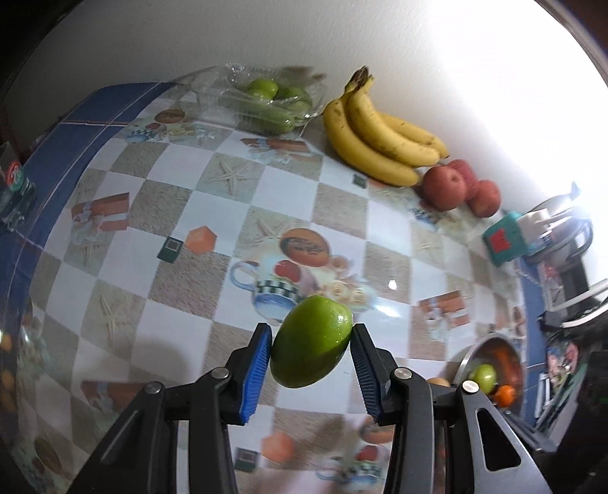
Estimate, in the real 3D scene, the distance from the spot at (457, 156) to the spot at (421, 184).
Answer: about 0.138 meters
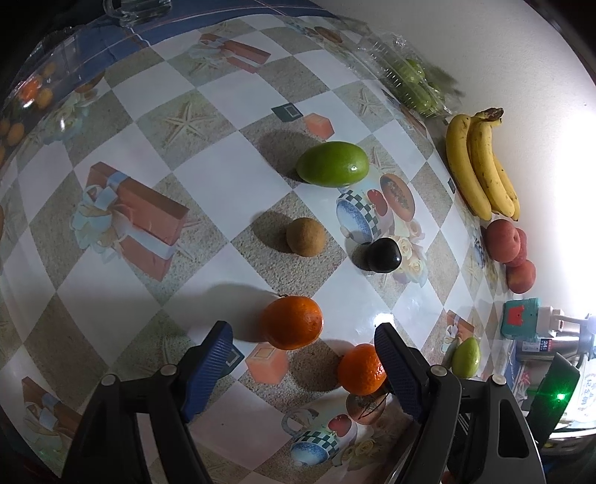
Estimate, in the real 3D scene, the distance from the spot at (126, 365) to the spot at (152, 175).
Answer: about 0.130 meters
